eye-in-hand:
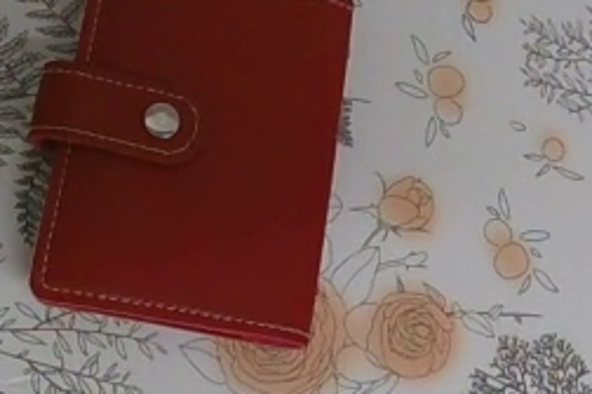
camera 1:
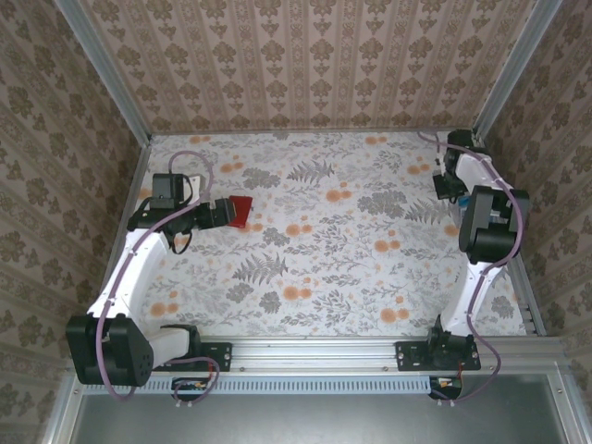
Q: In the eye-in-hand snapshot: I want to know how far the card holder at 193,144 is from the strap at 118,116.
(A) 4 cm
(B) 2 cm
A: (B) 2 cm
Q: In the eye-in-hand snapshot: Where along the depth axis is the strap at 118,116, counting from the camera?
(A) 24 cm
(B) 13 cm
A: (A) 24 cm
